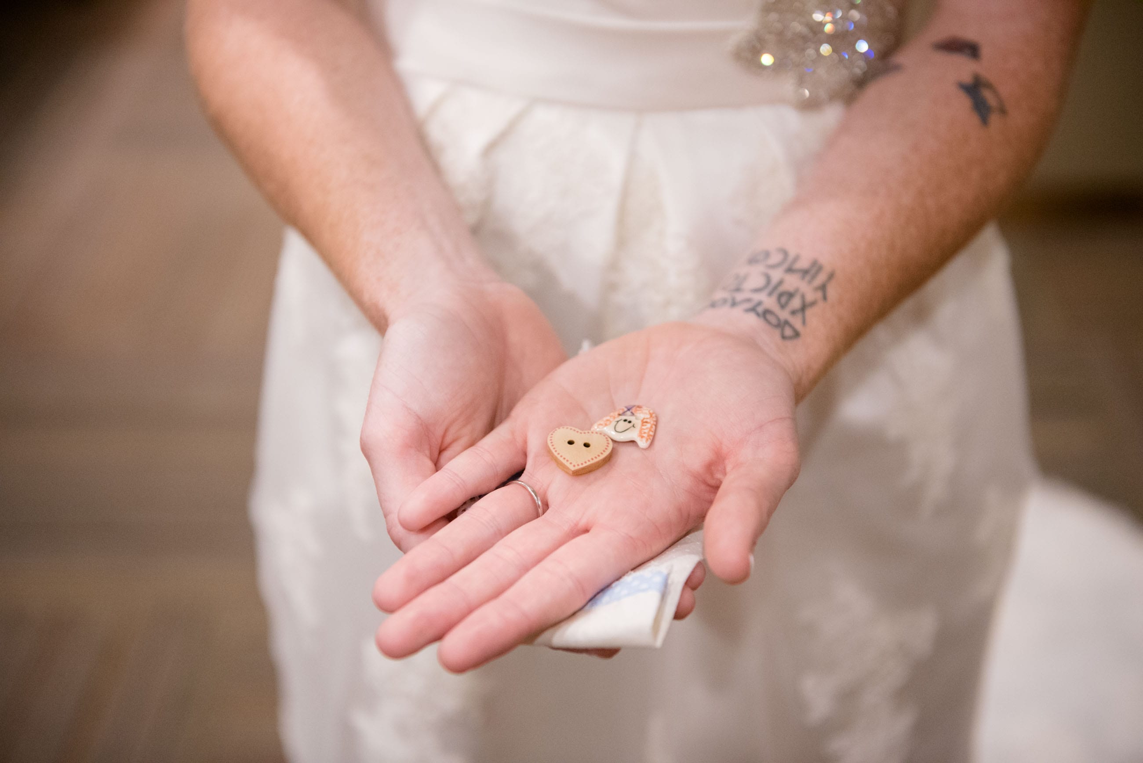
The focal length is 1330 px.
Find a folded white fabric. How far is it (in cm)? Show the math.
Location: (631, 603)
Edge pixels: (537, 644), (702, 555)
Span in pixels = sqrt((702 - 537)**2 + (644 - 555)**2) = 187 px
True span ~ 6.0 cm
Distance = focal length * true span / span in pixels = 1330 * 6.0 / 187 = 42.7 cm
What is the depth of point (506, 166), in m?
0.563
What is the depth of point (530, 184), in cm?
56.0
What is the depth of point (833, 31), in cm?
57.3
